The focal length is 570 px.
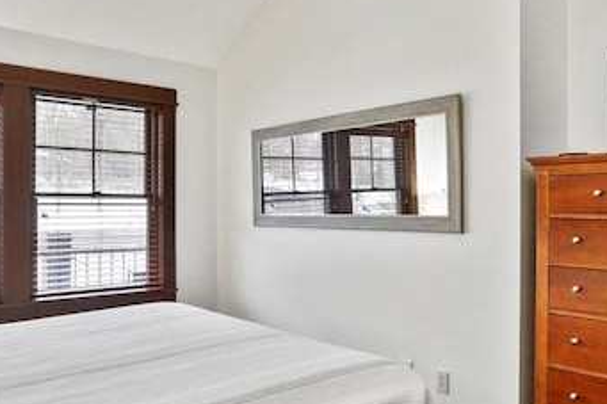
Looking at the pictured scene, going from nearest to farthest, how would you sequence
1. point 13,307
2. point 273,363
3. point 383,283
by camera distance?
point 273,363
point 383,283
point 13,307

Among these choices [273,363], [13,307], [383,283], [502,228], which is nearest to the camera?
[273,363]

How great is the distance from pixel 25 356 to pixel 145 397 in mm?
770

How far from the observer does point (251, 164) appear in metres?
4.24

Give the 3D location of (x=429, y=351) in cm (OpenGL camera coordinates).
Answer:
(67, -79, -293)

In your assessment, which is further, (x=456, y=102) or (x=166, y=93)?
(x=166, y=93)

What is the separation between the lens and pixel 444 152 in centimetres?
283

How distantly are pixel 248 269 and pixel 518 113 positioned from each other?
2.42m

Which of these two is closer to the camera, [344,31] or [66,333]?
[66,333]

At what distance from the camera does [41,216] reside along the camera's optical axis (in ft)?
13.1

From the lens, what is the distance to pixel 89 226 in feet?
13.7

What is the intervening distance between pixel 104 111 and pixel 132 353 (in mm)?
2468

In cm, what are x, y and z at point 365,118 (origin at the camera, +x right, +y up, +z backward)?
(37, 48, -326)

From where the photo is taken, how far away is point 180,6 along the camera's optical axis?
157 inches

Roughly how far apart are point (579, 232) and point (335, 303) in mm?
1662

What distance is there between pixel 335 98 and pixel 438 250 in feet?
3.93

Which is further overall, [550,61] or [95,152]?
[95,152]

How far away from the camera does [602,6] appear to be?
271 centimetres

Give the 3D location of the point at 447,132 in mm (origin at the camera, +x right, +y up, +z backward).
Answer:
(734, 350, -2809)

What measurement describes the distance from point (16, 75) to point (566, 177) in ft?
11.1

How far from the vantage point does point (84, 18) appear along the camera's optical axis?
3882 millimetres

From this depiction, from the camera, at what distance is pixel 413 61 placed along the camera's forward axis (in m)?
3.03

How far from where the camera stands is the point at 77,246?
13.5ft
